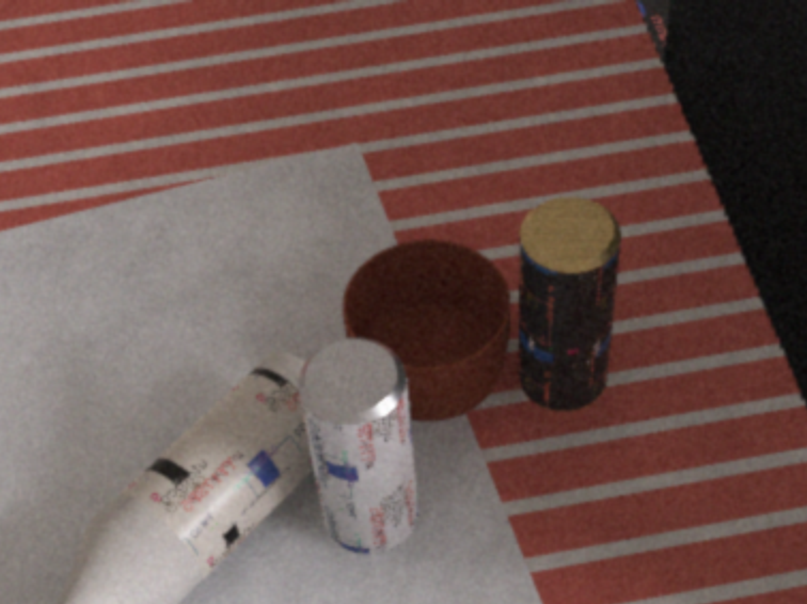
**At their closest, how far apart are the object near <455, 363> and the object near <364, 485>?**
37mm.

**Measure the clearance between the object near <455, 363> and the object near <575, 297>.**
5mm.

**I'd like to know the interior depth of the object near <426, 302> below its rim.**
54mm.

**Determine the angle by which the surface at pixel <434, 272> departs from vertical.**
4 degrees.

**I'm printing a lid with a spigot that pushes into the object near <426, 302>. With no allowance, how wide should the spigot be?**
93mm.

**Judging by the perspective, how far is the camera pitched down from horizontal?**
51 degrees.

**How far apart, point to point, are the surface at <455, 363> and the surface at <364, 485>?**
102mm.

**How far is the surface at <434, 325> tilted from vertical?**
90 degrees.

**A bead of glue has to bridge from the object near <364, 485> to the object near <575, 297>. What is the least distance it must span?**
93mm.

